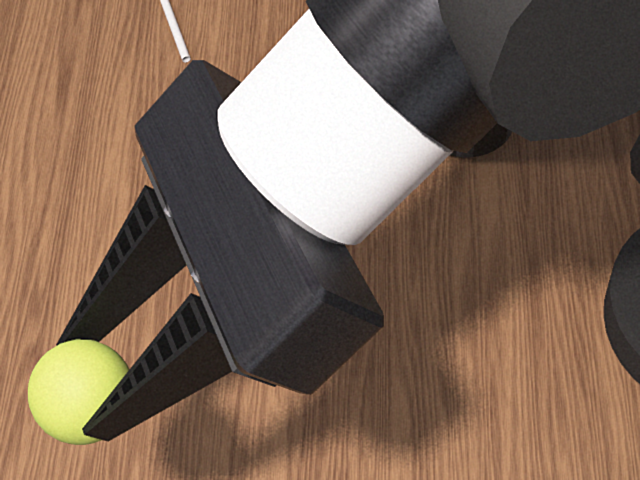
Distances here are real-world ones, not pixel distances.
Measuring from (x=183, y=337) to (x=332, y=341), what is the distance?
0.206 feet

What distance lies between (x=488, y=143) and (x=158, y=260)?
1.241 ft

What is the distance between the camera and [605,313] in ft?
2.380

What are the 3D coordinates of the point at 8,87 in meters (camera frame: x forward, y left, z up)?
(0.858, 0.220, 0.108)

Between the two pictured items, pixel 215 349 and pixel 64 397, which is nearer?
pixel 215 349

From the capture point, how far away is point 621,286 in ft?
2.319

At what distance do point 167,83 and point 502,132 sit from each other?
0.779 feet

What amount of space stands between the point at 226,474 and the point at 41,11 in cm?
39.4

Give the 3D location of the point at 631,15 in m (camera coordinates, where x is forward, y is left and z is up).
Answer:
(0.357, -0.091, 0.066)

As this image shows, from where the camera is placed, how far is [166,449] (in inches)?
27.71

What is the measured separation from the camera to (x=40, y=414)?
1.473 ft

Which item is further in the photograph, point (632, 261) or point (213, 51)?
point (213, 51)

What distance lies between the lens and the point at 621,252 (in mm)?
722

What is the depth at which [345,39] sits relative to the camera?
0.377m

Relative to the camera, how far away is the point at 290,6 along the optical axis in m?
0.887

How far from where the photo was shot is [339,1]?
1.247 ft

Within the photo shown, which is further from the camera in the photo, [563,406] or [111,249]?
[563,406]
